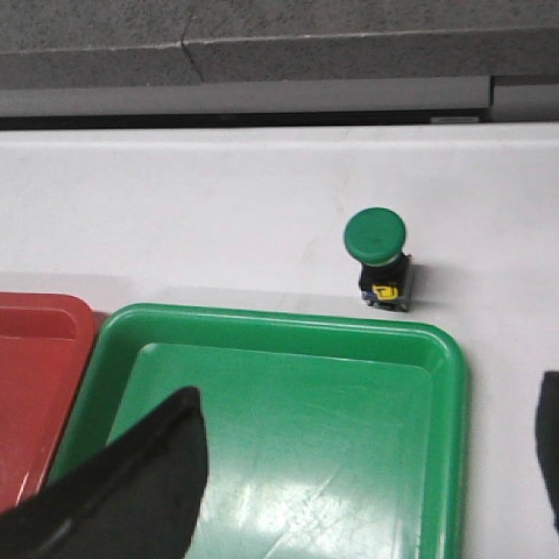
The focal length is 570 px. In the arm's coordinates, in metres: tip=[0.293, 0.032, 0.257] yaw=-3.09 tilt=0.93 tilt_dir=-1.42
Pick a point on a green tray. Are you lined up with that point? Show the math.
Green tray: pixel (335, 416)
Where the gripper would land if lowered vertically: (438, 550)
Gap right in the picture ≈ -0.060 m
Gap up in the picture ≈ 0.081 m
Picture right, in the arm's axes = (cos(yaw), sin(yaw)) = (cos(-3.09), sin(-3.09)) = (-0.999, -0.052)
Picture up, in the arm's axes = (-sin(yaw), cos(yaw)) = (0.052, -0.999)
Move = gap right × picture right + gap up × picture up = -0.060 × (-0.999, -0.052) + 0.081 × (0.052, -0.999) = (0.064, -0.078) m
Target = tip + move = (0.293, 0.032) + (0.064, -0.078) = (0.357, -0.046) m
Length of the move = √(0.064² + (-0.078)²) = 0.101 m
Lined up (within 0.02 m)? 0.101 ≥ 0.02, so no
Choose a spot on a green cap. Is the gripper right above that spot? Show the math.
Green cap: pixel (374, 232)
Where the gripper would land if lowered vertically: (438, 550)
Gap right in the picture ≈ -0.022 m
Gap up in the picture ≈ 0.164 m
Picture right, in the arm's axes = (cos(yaw), sin(yaw)) = (cos(-3.09), sin(-3.09)) = (-0.999, -0.052)
Picture up, in the arm's axes = (-sin(yaw), cos(yaw)) = (0.052, -0.999)
Move = gap right × picture right + gap up × picture up = -0.022 × (-0.999, -0.052) + 0.164 × (0.052, -0.999) = (0.031, -0.163) m
Target = tip + move = (0.293, 0.032) + (0.031, -0.163) = (0.324, -0.131) m
Length of the move = √(0.031² + (-0.163)²) = 0.166 m
Lined up (within 0.02 m)? 0.166 ≥ 0.02, so no
